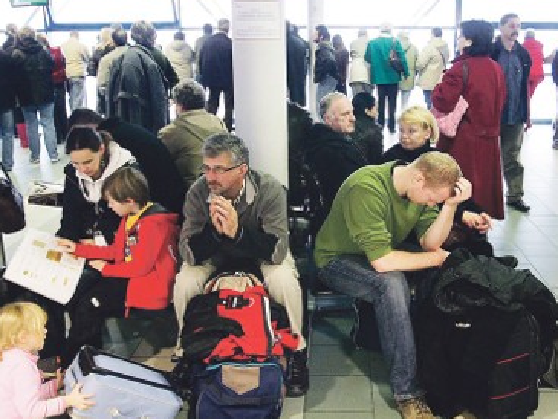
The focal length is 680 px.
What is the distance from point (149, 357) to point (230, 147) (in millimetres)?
1314

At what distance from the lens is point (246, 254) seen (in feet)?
11.0

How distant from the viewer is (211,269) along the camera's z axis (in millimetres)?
3465

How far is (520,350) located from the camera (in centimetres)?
291

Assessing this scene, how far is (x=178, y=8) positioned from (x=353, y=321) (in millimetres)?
9986

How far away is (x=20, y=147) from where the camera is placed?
1029 cm

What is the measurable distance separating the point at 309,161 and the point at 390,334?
1.34 m

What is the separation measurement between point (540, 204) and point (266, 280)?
4.07m

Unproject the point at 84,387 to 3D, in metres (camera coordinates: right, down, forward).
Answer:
(-0.79, 0.73, 2.88)

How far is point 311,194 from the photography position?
4112 millimetres

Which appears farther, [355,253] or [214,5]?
[214,5]

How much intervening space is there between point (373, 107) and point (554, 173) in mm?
3918

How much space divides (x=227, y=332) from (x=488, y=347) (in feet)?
3.82

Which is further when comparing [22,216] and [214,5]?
[214,5]

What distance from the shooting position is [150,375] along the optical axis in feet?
10.4

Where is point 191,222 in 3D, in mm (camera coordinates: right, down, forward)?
(-422, 63, 3392)

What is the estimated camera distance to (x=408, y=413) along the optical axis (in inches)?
120

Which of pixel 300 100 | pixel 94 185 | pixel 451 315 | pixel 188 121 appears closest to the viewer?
pixel 451 315

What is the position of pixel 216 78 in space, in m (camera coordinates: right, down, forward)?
(-0.76, -1.61, 8.45)

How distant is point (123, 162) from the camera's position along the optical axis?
3.66 m

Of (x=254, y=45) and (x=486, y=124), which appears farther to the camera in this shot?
(x=486, y=124)

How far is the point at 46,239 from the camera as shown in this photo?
3.49m

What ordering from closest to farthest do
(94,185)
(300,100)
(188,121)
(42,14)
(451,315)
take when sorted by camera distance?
(451,315) < (94,185) < (188,121) < (300,100) < (42,14)
